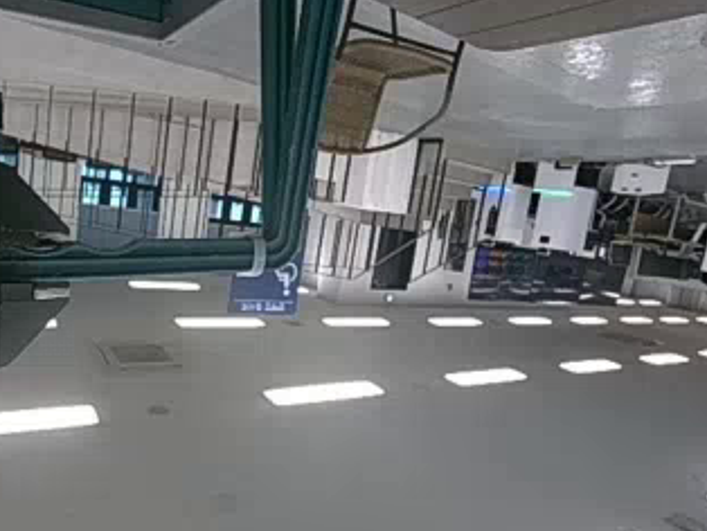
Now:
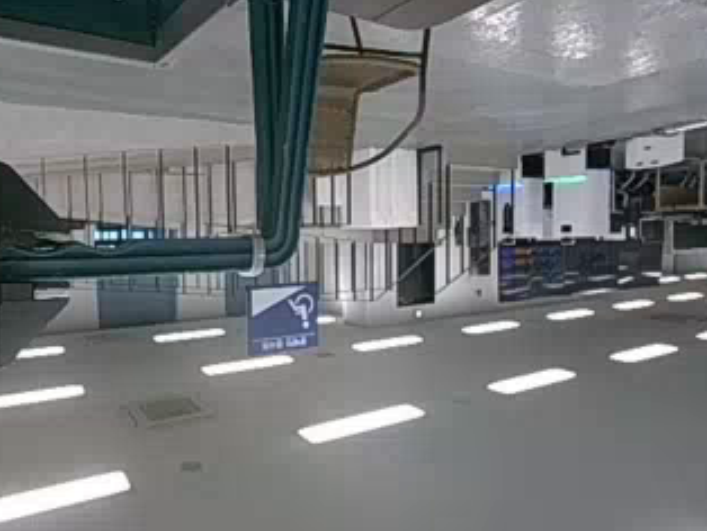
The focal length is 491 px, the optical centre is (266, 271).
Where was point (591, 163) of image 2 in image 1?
[579, 180]
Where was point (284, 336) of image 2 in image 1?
[264, 300]
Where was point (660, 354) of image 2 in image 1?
[605, 369]
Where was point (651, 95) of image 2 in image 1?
[650, 126]
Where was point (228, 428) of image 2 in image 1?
[196, 380]
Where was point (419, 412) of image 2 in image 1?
[380, 391]
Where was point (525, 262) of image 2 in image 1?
[498, 265]
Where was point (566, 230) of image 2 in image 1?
[544, 241]
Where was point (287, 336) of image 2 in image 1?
[266, 300]
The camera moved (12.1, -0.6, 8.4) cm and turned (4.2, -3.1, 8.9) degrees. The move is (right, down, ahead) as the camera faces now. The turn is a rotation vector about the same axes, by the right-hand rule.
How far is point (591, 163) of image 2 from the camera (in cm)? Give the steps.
In image 1: (579, 180)
Lens distortion: small
Without the rotation = (579, 180) rotated by (-4.2, 3.1, -8.9) degrees = (597, 164)
Parallax in x = 597 − 591 = 6 px, too small to triangulate
Depth ≈ 531.5 cm
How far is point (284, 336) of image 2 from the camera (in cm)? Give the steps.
In image 1: (264, 300)
Lens distortion: small
Without the rotation = (264, 300) rotated by (-4.2, 3.1, -8.9) degrees = (298, 334)
Parallax in x = 298 − 284 = 14 px
Pixels from centre = 298 − 266 = 32 px
Depth = (focal length × move right − pixels from centre × move ahead) / parallax = (491 × 12.1 − 32 × 8.4) / 14 = (5941.1 − 268.8) / 14 = 5672.3 / 14 = 405.2 cm
